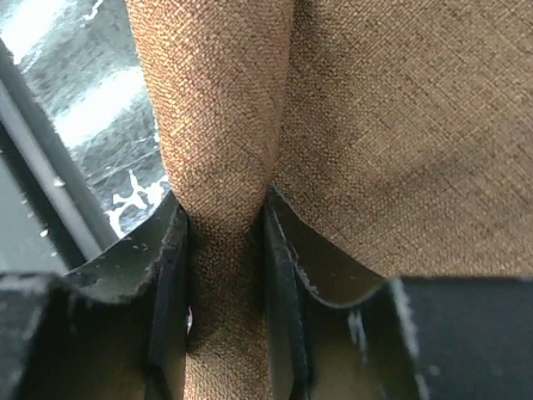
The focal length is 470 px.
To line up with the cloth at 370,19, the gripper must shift right.
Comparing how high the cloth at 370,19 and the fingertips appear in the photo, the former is higher.
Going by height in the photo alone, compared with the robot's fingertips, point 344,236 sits lower.
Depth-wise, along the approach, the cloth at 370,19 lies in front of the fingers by 15 mm.
